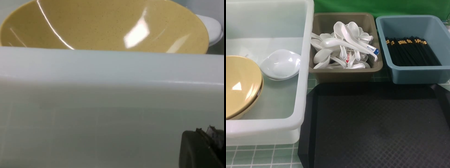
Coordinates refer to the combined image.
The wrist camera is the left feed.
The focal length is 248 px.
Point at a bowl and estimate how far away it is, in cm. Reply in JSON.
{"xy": [102, 23], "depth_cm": 35.3}
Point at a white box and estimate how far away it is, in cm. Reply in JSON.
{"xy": [108, 99], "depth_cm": 13.4}
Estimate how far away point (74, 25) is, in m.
0.345
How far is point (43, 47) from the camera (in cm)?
31.5
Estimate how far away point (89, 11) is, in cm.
35.1
